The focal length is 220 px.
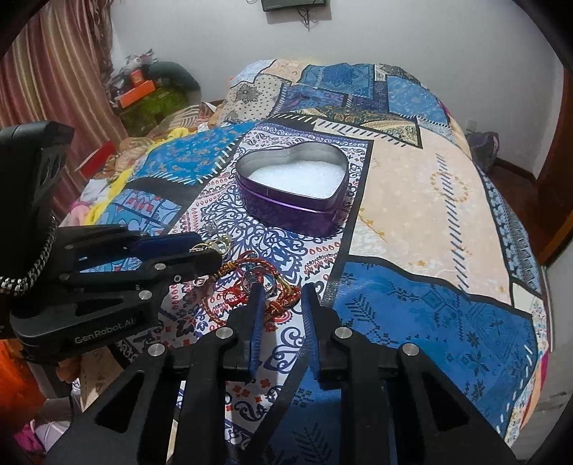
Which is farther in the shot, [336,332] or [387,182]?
[387,182]

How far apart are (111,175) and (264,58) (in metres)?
1.23

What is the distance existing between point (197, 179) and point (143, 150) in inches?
32.41

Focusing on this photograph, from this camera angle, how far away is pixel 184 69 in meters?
1.23

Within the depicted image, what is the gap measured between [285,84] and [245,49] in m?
1.03

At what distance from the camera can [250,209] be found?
0.18 metres

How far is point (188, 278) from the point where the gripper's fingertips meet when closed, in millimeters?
59

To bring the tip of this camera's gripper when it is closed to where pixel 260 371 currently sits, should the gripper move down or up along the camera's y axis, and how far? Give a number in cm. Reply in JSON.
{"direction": "down", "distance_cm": 3.1}

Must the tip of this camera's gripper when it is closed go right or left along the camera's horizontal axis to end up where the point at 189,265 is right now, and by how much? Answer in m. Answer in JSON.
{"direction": "left", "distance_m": 0.057}

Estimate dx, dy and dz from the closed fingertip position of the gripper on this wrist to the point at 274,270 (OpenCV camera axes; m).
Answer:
(-0.004, -0.014, 0.018)

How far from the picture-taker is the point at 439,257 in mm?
142

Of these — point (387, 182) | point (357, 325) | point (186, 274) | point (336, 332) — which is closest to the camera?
point (336, 332)

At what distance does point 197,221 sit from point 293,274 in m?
0.12

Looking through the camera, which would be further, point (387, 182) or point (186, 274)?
point (387, 182)

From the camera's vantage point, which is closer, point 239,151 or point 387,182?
point 387,182

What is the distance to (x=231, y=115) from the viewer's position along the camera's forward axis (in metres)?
0.54

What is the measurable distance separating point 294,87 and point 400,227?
0.59 metres

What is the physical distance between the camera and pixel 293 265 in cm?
14.6

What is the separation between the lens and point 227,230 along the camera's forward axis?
18.1cm

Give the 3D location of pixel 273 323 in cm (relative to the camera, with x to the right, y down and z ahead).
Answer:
(-0.3, 4.9, 11.8)

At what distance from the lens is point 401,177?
0.21 m

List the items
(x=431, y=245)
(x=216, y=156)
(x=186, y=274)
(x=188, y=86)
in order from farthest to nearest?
(x=188, y=86) > (x=216, y=156) > (x=431, y=245) > (x=186, y=274)

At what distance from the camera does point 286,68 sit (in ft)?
2.10

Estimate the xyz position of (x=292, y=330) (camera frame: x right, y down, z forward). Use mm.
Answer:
(7, 50, 111)

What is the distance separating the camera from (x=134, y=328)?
8.0 centimetres

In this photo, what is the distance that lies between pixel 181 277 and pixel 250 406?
0.276 feet

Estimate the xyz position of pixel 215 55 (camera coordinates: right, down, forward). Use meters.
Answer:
(-0.477, -1.353, 1.182)
